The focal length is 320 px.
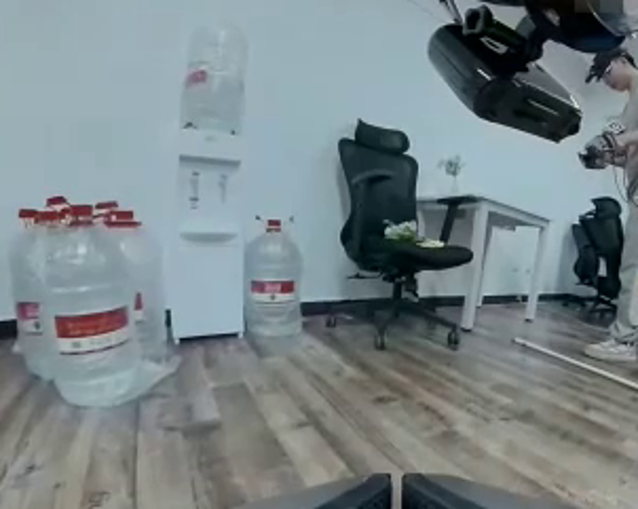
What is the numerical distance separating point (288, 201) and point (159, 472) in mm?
1363

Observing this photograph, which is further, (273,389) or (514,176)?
(514,176)

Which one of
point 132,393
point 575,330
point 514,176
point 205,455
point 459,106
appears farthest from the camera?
point 514,176

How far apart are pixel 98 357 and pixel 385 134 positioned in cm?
169.6

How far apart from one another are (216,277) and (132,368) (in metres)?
0.539

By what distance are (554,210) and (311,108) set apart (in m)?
2.659

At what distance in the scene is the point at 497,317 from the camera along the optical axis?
1.948 meters

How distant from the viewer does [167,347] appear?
1.194 metres

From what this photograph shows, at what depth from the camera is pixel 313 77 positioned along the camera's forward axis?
1.680m

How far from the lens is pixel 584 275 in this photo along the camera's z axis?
2519 mm

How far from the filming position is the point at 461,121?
213.4 cm

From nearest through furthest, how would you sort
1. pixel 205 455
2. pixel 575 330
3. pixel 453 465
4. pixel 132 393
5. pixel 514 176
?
pixel 453 465, pixel 205 455, pixel 132 393, pixel 575 330, pixel 514 176

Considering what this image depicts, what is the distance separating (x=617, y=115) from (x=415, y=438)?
441.7 cm

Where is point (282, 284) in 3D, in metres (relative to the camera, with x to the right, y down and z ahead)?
(-0.164, 0.127, 1.415)

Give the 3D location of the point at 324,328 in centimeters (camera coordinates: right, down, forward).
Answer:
(2.0, 36.3, 155.2)

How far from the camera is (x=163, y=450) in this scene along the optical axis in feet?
1.883

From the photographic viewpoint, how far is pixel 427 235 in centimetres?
199.0

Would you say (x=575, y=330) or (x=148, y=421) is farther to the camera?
(x=575, y=330)

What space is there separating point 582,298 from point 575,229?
32.82 inches

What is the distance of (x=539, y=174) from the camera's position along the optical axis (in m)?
2.597

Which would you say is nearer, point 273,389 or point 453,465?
point 453,465

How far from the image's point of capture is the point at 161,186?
1.302 m

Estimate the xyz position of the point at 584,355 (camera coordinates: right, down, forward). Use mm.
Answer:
(1276, 454, 1147)
